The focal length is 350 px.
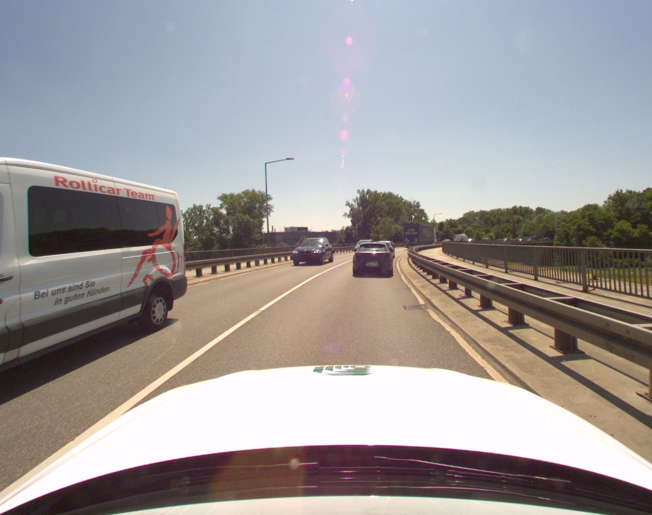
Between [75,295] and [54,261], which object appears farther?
[75,295]

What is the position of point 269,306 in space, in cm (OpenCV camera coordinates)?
(-127, 109, 820)

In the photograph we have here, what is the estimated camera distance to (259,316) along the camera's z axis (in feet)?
23.6

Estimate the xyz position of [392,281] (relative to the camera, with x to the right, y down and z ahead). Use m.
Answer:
(2.50, 0.86, 12.96)

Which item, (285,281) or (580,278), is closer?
(580,278)

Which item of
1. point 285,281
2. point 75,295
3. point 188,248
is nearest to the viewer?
point 75,295

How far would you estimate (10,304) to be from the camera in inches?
139

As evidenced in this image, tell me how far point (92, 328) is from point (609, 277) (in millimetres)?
9184

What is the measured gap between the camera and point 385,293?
9.92 metres

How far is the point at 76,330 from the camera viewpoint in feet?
14.3

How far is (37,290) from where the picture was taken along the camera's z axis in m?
3.84

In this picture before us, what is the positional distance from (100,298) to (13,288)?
118 cm

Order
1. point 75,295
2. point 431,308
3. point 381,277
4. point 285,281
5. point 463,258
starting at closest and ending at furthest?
point 75,295
point 431,308
point 285,281
point 381,277
point 463,258

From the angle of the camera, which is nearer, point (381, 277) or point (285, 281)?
point (285, 281)

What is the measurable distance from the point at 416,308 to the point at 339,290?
338 centimetres

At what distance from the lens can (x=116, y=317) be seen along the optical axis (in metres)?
5.06

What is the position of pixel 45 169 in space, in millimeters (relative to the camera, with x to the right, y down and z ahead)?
(-3164, -988, 4037)

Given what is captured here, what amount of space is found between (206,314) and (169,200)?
2418 mm

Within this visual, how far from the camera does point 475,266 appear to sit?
643 inches

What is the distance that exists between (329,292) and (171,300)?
15.6ft

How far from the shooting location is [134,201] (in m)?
5.34

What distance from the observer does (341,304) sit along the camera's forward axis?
325 inches

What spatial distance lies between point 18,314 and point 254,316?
13.0 feet
